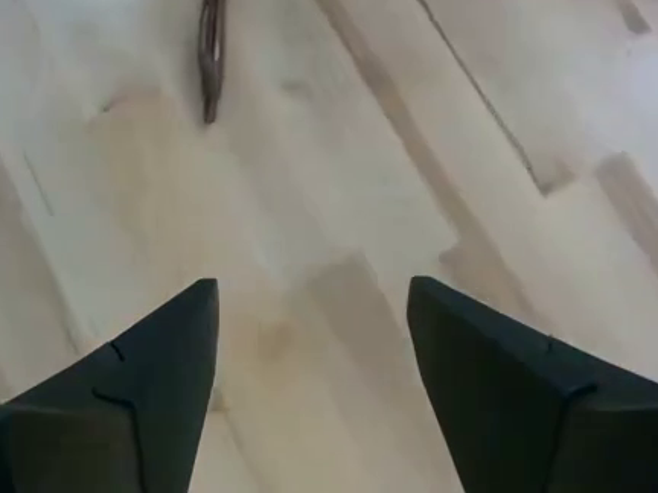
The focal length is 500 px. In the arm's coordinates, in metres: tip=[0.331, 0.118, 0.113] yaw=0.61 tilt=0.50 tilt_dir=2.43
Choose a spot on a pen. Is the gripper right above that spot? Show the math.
Pen: pixel (212, 32)
Where the gripper would land: (337, 294)
Offset right in the picture ≈ -0.061 m
Offset up in the picture ≈ 0.129 m
Picture right, in the arm's axes = (cos(yaw), sin(yaw)) = (cos(0.61), sin(0.61)) = (0.820, 0.573)
Picture up, in the arm's axes = (-sin(yaw), cos(yaw)) = (-0.573, 0.820)
Move = offset right × picture right + offset up × picture up = -0.061 × (0.820, 0.573) + 0.129 × (-0.573, 0.820) = (-0.124, 0.071) m
Target = tip + move = (0.331, 0.118) + (-0.124, 0.071) = (0.207, 0.189) m
Distance to move = √((-0.124)² + 0.071²) = 0.143 m
Lined up (within 0.02 m)? 0.143 ≥ 0.02, so no
